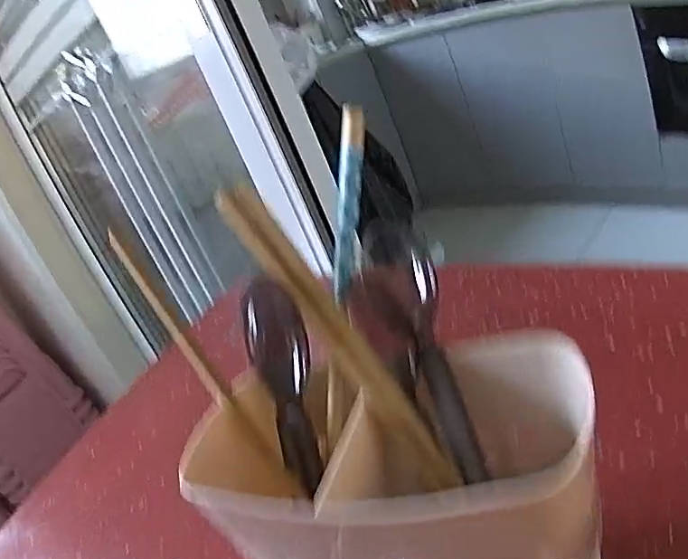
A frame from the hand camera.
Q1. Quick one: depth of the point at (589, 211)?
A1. 184.3 cm

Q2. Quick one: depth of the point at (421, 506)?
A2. 15.1 cm

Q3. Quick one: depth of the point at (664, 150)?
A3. 158.5 cm

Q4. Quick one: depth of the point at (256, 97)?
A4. 59.2 cm

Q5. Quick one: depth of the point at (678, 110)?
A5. 148.5 cm

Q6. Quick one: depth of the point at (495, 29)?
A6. 172.2 cm

